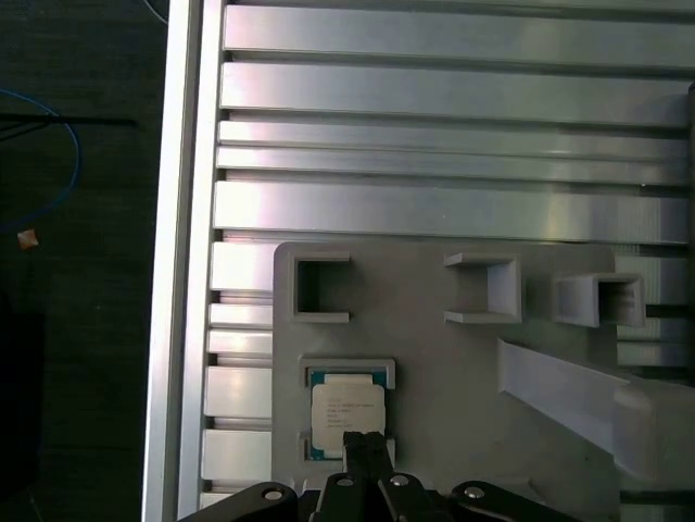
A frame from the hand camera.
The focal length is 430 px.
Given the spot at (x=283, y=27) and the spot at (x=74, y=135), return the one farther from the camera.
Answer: It would be the spot at (x=74, y=135).
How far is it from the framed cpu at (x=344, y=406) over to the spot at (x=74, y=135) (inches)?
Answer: They're about 48.5 inches apart.
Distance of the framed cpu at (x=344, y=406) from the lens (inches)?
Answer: 9.9 inches, roughly.
